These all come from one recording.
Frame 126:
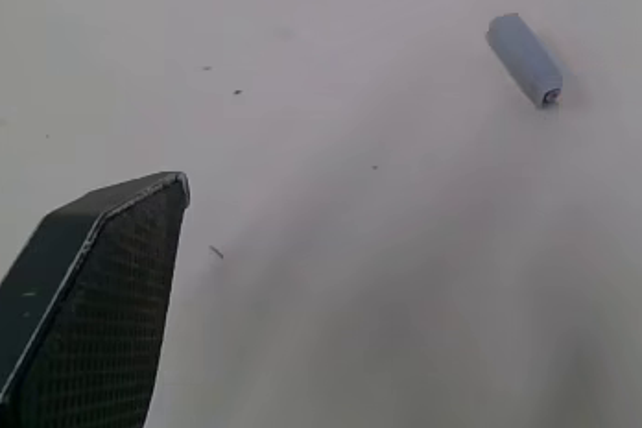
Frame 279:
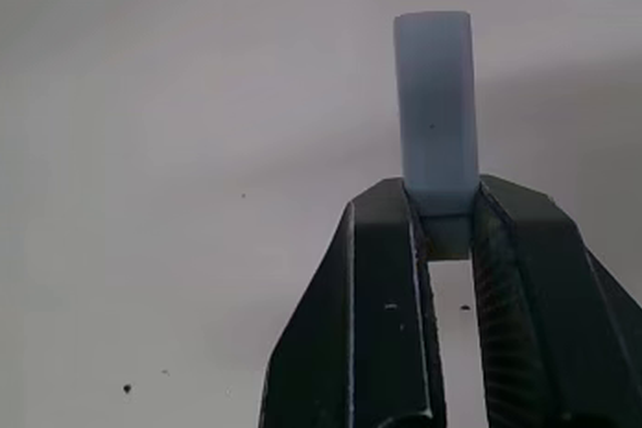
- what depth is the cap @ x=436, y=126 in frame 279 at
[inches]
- approx. 3.7 inches
